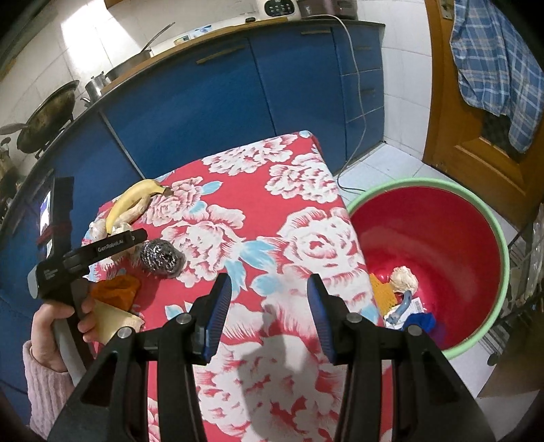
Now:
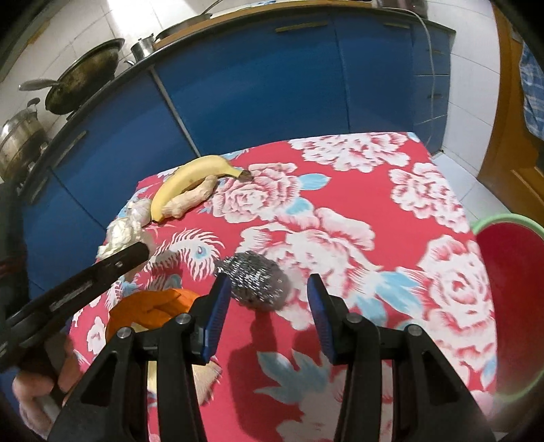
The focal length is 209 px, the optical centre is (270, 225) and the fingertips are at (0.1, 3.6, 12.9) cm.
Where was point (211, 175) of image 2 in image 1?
[145, 195]
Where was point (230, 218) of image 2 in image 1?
[156, 223]
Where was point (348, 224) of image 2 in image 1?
[227, 213]
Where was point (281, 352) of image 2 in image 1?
[177, 303]
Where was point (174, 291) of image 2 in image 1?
[120, 278]
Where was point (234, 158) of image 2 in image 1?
[164, 179]
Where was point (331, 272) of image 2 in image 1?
[211, 246]
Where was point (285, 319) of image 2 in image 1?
[181, 281]
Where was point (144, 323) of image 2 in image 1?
[103, 298]
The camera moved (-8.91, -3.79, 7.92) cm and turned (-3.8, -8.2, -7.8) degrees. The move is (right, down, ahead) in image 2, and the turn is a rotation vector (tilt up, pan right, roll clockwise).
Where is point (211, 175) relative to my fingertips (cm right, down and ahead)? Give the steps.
Same point in image 1: (145, 195)
Lens distortion: too large to triangulate
Estimated depth ≈ 28.7 cm
Right of the camera ≈ -8.5 cm
Down from the camera ≈ -7.1 cm
From the fingertips = (right, down, depth) - fingertips = (-8.5, -7.1, 28.7) - (0.1, 3.6, 12.9) = (-8.6, -10.7, 15.8) cm
Between the fingers? no
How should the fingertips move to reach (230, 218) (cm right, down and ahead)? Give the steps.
Same point in image 1: (156, 223)
Lens distortion: too large to triangulate
Estimated depth ≈ 24.5 cm
Right of the camera = (x - centre x) × depth / focal length = (230 - 270) × 24.5 / 209 = -4.7 cm
Down from the camera = (y - centre y) × depth / focal length = (218 - 225) × 24.5 / 209 = -0.8 cm
From the fingertips = (right, down, depth) - fingertips = (-4.7, -0.8, 24.5) - (0.1, 3.6, 12.9) = (-4.8, -4.4, 11.6) cm
Between the fingers? no
